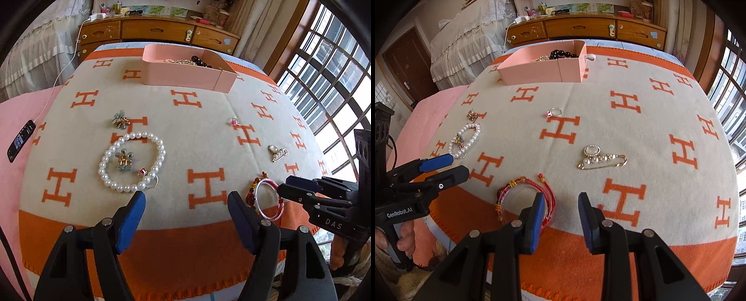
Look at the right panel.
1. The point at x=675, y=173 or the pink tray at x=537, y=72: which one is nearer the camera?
point at x=675, y=173
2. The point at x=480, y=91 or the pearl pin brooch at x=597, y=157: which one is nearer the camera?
pearl pin brooch at x=597, y=157
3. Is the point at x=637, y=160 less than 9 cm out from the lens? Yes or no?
No.
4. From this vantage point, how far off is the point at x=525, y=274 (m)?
0.105
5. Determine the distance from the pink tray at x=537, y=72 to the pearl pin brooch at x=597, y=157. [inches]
7.6
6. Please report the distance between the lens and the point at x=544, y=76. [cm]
22.8
